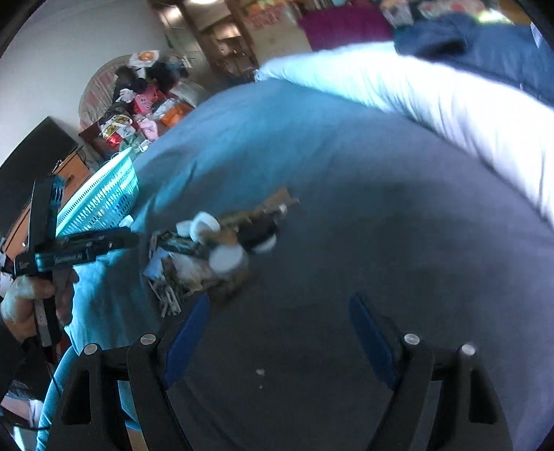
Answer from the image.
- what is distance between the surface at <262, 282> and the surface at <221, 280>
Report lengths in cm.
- The distance is about 4.0cm.
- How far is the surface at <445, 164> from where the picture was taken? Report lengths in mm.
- It's roughly 200mm from the lens.
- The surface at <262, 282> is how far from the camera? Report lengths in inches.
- The surface at <262, 282> sits about 7.4in away.
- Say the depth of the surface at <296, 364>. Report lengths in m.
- It's about 0.129m away.
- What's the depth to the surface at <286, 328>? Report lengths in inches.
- It's 5.9in away.
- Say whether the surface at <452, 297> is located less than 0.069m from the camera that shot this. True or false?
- false
